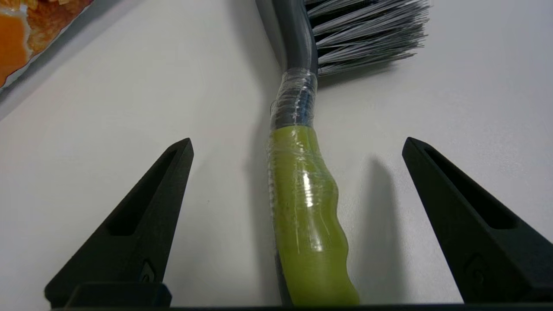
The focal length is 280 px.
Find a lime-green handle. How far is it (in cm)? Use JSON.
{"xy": [312, 243], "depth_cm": 9.4}
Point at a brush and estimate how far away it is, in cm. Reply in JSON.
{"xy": [335, 37], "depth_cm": 13.7}
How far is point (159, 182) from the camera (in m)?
0.09
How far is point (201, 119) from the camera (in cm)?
15.4
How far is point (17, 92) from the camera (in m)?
0.16
